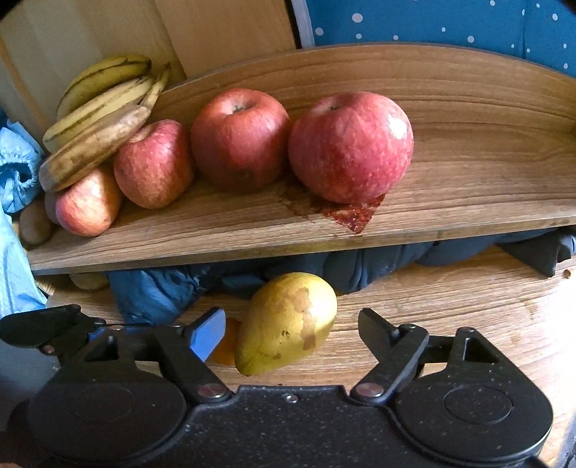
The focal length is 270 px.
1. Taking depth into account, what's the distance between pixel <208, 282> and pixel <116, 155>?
11.6 centimeters
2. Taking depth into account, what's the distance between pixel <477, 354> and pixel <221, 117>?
16.7 centimeters
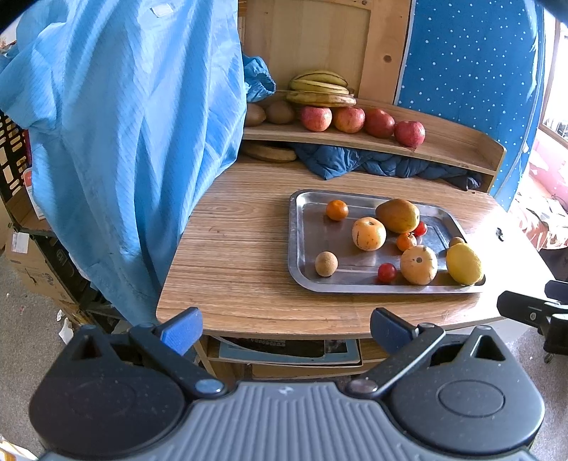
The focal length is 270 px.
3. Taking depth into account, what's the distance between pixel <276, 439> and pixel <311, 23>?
61.7 centimeters
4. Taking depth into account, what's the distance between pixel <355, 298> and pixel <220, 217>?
21.8 centimeters
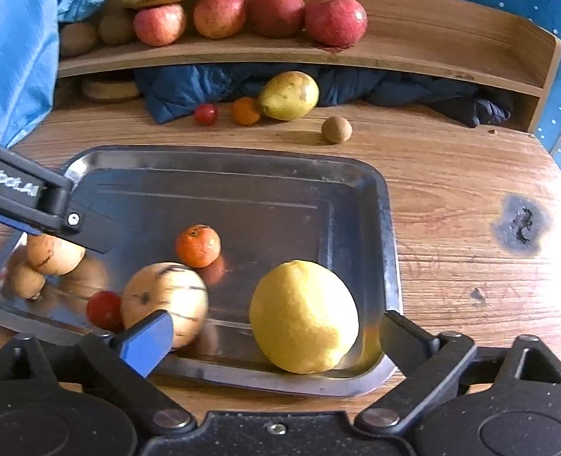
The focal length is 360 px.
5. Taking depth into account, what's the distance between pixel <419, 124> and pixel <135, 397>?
39.5 centimeters
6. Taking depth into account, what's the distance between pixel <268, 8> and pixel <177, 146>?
19.3 centimeters
